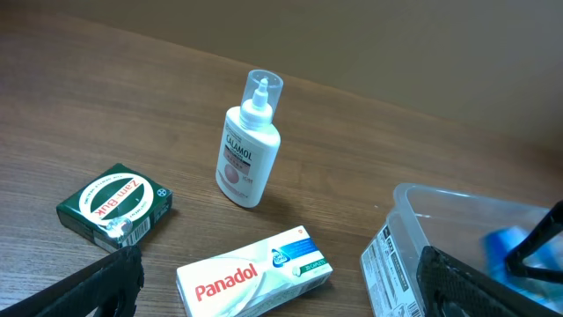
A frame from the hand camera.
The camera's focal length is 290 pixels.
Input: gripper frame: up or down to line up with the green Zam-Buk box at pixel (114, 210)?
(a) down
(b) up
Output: (a) down
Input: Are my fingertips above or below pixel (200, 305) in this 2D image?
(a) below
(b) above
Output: (b) above
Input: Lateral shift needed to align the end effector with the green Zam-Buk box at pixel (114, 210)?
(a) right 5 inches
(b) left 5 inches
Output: (b) left 5 inches
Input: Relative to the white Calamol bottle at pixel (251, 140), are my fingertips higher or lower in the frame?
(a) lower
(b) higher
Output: (a) lower
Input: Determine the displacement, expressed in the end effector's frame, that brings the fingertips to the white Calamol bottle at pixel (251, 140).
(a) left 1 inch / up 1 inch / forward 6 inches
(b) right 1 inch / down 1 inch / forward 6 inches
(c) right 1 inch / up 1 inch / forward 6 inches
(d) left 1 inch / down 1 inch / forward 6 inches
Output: (d) left 1 inch / down 1 inch / forward 6 inches
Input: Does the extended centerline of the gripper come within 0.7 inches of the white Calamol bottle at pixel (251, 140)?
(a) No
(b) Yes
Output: (a) No
